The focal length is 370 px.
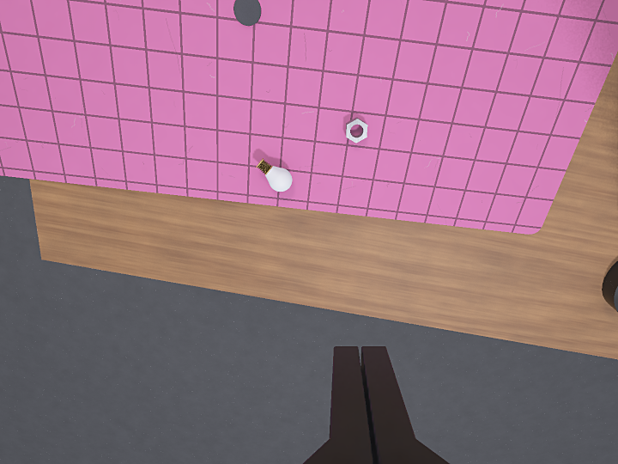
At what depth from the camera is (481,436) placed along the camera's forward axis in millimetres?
1867

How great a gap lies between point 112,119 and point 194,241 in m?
0.146

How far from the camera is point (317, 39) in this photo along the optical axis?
1.043 feet

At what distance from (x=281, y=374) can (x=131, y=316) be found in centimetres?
71.2

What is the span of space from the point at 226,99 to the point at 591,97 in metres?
0.333

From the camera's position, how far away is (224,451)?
1976 millimetres

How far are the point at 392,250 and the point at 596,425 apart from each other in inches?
84.14

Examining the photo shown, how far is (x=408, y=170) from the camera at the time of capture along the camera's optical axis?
36.7cm

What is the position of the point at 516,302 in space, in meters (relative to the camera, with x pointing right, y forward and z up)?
(0.246, 0.437, -0.084)

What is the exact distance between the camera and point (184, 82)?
0.336m

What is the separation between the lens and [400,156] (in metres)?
0.361

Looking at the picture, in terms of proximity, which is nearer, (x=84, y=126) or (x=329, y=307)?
(x=84, y=126)

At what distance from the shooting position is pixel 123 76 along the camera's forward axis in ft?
1.100

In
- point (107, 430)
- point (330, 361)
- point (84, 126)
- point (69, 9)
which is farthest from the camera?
point (107, 430)

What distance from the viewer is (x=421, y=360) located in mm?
1651

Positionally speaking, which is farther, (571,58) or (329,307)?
(329,307)

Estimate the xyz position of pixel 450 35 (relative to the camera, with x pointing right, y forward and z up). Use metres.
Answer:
(0.121, 0.314, 0.167)
